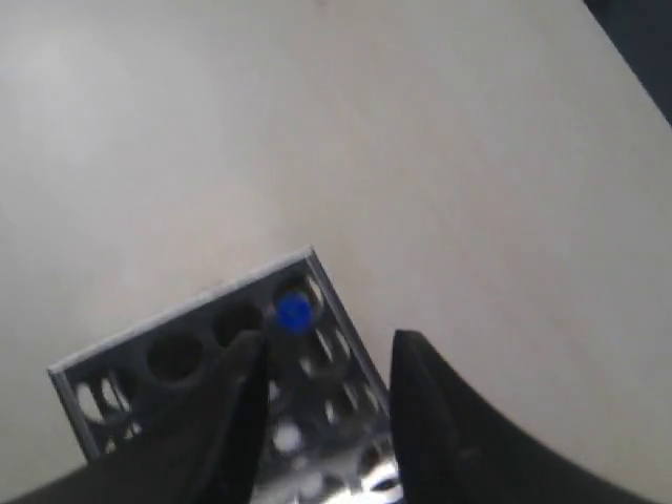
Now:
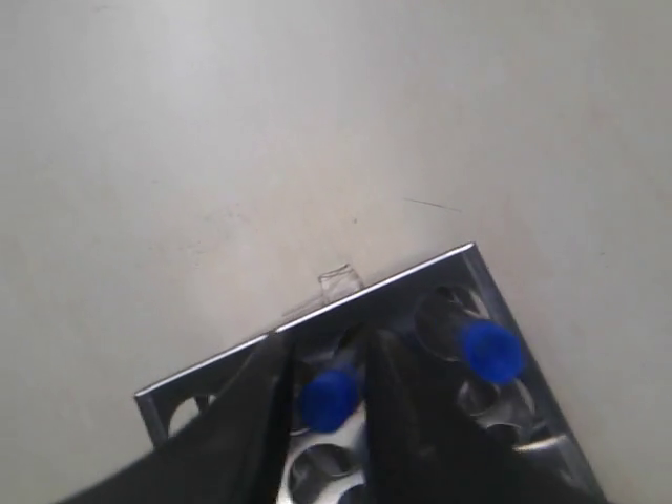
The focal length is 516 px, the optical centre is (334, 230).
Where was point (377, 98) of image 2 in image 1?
[240, 153]
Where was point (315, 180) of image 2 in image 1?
[190, 217]
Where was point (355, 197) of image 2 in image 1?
[224, 231]
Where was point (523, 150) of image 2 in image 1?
[351, 193]
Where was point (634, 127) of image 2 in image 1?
[426, 176]
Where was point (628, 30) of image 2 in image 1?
[418, 109]
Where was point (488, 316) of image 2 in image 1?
[323, 296]
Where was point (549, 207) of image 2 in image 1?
[372, 234]
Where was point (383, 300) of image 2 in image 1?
[249, 290]
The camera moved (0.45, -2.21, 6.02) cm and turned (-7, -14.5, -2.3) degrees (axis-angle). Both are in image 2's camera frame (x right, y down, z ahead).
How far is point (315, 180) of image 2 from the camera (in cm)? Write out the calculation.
Same point in image 1: (190, 217)
Lens distortion: small
Without the rotation = (190, 217) rotated by (7, 14.5, 2.3) degrees = (325, 152)
Parallax in y = 152 - 180 = -28 px
Pixels from centre = 152 - 230 = -78 px
Depth = (focal length * move down - pixels from centre * move ahead) / parallax = (516 * (-2.21) - (-78) * 6.02) / (-28) = (-1140.36 - (-469.56)) / (-28) = -670.8 / (-28) = 24.0 cm
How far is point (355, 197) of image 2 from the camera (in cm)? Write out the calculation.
Same point in image 1: (224, 231)
Lens distortion: small
Without the rotation = (224, 231) rotated by (7, 14.5, 2.3) degrees = (357, 166)
Parallax in y = 166 - 197 = -31 px
Pixels from centre = 166 - 230 = -64 px
Depth = (focal length * move down - pixels from centre * move ahead) / parallax = (516 * (-2.21) - (-64) * 6.02) / (-31) = (-1140.36 - (-385.28)) / (-31) = -755.08 / (-31) = 24.4 cm
